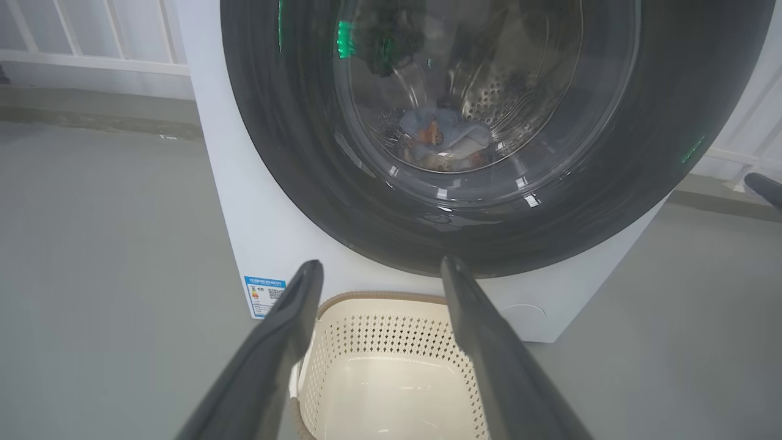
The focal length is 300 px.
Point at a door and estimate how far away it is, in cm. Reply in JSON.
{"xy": [294, 153], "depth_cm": 31.6}
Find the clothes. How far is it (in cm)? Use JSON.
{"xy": [440, 137], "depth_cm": 43.6}
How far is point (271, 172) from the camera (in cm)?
32.8
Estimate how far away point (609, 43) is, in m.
0.278
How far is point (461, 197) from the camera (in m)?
0.386
